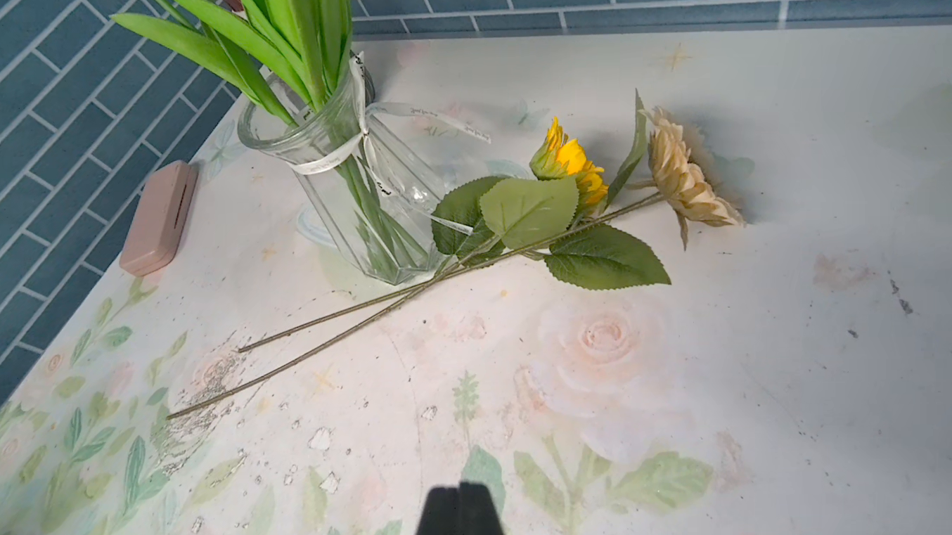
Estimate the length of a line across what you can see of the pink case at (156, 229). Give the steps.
True size ≈ 16.1 cm
Edge pixels: (140, 275), (181, 161)
Apparent size = √((181 - 140)² + (275 - 161)²) = 121 px
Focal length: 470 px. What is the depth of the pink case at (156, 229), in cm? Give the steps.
Depth = focal length × true size / apparent size = 470 × 16.1 / 121 = 62.5 cm
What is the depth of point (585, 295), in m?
0.370
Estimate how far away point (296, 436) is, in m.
0.409
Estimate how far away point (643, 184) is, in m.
0.341
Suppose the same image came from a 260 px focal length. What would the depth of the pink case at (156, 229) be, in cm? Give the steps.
Depth = focal length × true size / apparent size = 260 × 16.1 / 121 = 34.6 cm
